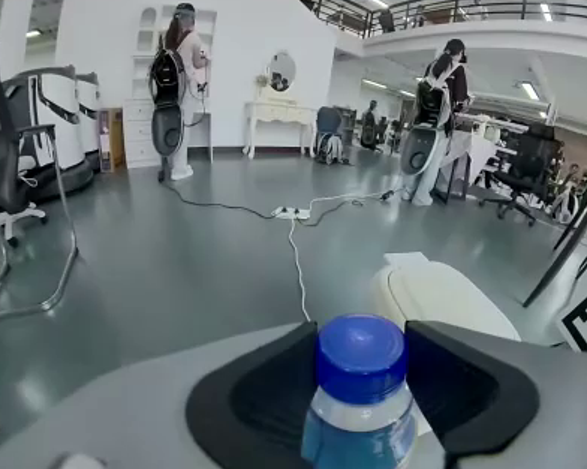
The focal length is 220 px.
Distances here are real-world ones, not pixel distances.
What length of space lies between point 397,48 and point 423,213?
175.01 inches

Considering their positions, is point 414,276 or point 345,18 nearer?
point 414,276

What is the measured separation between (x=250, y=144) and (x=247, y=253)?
7.687ft

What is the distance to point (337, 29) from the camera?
13.327ft

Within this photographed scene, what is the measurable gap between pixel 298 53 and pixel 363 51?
9.687 ft

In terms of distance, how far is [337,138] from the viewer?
3.127 m

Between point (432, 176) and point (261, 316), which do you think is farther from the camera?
point (432, 176)

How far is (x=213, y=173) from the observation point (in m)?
2.374

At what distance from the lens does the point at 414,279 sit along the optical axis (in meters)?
0.394

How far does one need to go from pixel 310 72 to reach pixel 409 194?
2684 mm

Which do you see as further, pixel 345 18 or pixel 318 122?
pixel 345 18

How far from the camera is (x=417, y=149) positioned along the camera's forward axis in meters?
1.700

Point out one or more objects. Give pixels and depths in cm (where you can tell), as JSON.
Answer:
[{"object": "blue cap", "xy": [363, 360]}, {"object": "power strip", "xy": [289, 212], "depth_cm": 154.2}]

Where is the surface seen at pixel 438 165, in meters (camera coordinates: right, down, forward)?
(1.310, -0.638, 1.738)

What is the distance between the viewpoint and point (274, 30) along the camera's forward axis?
262.1cm

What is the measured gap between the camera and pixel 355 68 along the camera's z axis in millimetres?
5872

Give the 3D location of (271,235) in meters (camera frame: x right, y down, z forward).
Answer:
(-0.124, 0.009, 1.327)

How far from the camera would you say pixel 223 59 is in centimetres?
257.6
